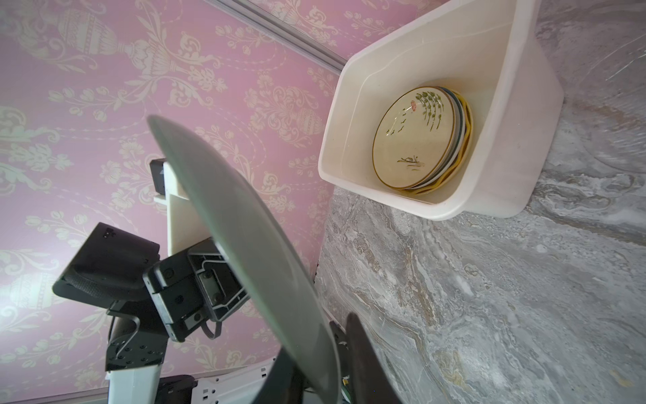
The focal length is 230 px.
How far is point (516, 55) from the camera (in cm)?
19.2
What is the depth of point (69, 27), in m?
0.489
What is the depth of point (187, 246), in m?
0.201
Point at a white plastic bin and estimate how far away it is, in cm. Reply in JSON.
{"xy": [469, 48], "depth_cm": 30.4}
